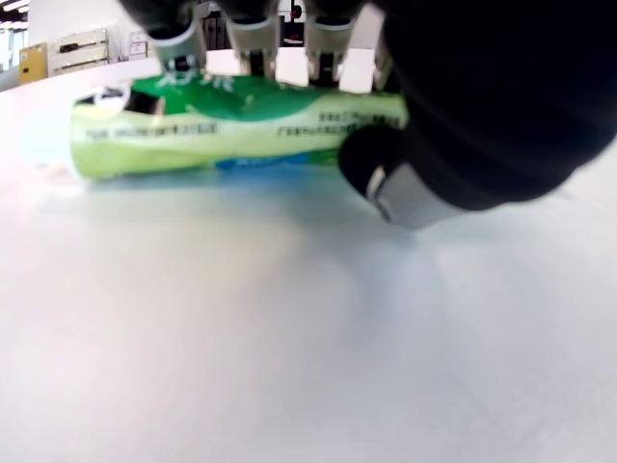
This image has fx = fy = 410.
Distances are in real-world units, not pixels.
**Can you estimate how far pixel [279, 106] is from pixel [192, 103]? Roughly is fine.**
Around 3 cm, point to point.

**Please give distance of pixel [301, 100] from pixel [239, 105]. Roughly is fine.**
The distance is about 2 cm.

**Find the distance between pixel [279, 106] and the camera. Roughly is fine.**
12 cm, roughly.

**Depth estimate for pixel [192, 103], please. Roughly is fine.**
Around 12 cm.

